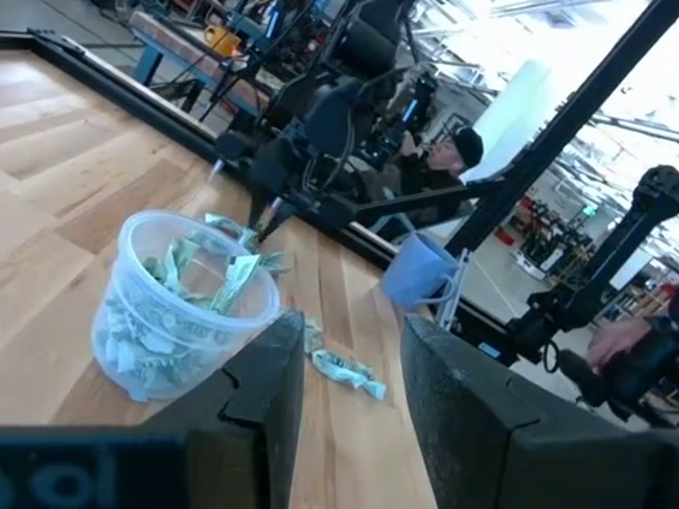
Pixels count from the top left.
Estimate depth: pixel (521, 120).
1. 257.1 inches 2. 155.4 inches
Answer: 2. 155.4 inches
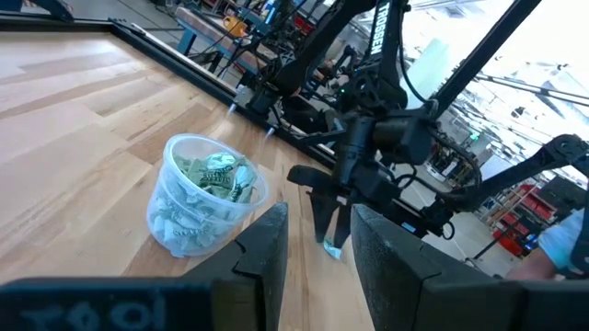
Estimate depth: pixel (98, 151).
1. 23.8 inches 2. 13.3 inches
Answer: 2. 13.3 inches
